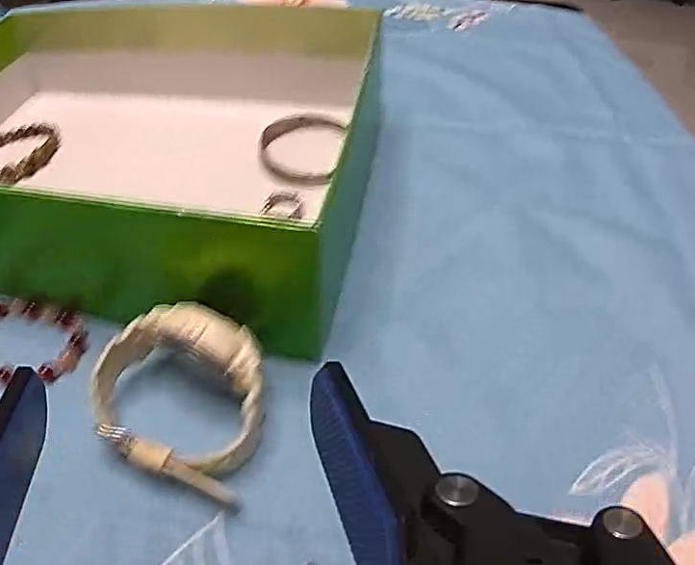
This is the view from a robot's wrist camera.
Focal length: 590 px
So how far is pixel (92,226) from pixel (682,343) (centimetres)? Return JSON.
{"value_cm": 27.2}
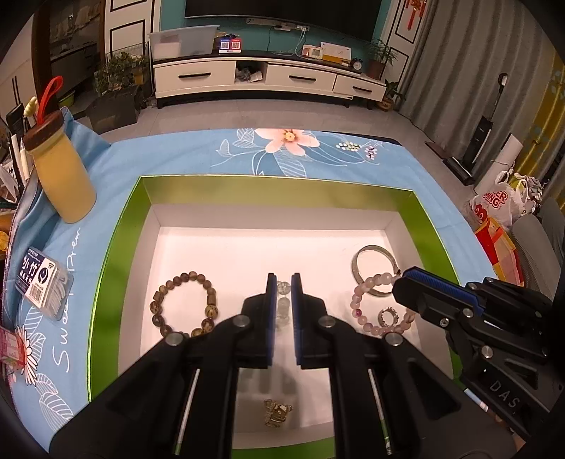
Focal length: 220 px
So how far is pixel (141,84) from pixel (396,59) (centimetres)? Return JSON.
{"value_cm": 250.6}
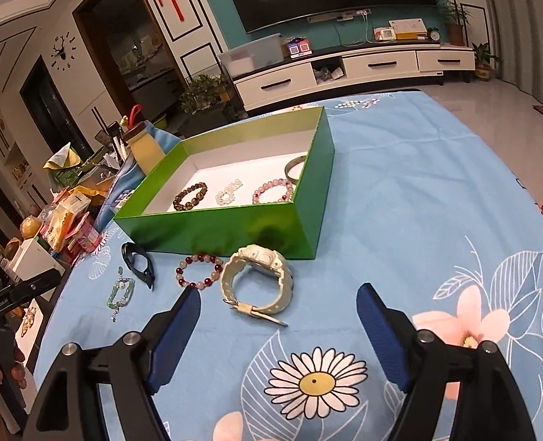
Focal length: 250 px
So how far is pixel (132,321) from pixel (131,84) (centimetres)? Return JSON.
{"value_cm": 405.5}
